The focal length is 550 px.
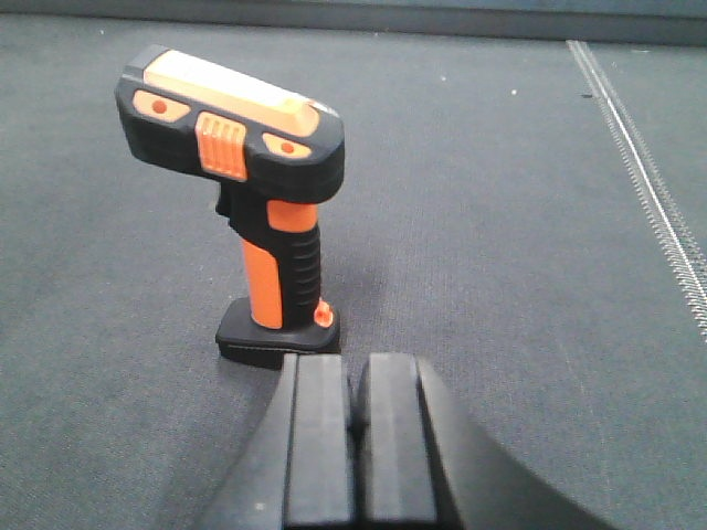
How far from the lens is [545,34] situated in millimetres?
835

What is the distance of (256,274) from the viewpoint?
308 millimetres

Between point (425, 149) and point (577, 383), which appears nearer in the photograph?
point (577, 383)

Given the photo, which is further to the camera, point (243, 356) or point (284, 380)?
point (243, 356)

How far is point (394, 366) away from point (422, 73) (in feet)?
2.253

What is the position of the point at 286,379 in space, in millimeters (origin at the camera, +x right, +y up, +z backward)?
(-12, -24, -100)

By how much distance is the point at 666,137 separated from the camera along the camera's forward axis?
58.9 cm

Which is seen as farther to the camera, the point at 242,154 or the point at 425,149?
the point at 425,149

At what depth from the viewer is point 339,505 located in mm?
72

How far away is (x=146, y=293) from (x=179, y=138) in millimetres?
193

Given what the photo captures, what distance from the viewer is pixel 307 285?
313 millimetres

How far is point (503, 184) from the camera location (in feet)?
1.690

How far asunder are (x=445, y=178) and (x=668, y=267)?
20.1 centimetres

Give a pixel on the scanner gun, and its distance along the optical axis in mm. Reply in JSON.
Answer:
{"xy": [248, 189], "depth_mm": 262}

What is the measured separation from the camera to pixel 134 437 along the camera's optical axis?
0.305 meters

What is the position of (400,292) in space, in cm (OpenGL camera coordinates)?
(3.3, -3.2, -39.8)

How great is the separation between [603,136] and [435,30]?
0.370 metres

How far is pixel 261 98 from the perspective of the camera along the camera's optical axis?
25.3cm
